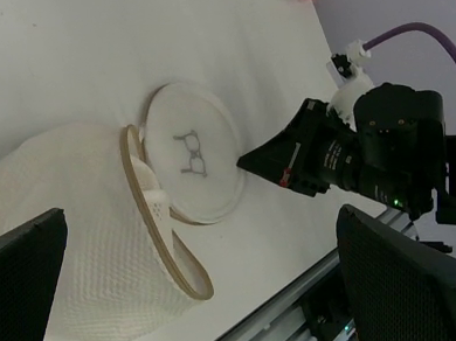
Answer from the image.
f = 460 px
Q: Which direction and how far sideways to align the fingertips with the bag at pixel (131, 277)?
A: left: 1.7in
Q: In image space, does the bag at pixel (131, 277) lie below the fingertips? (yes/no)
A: yes
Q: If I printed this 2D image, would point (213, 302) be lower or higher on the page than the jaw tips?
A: lower
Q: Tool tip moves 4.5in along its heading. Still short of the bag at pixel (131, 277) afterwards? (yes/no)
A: no
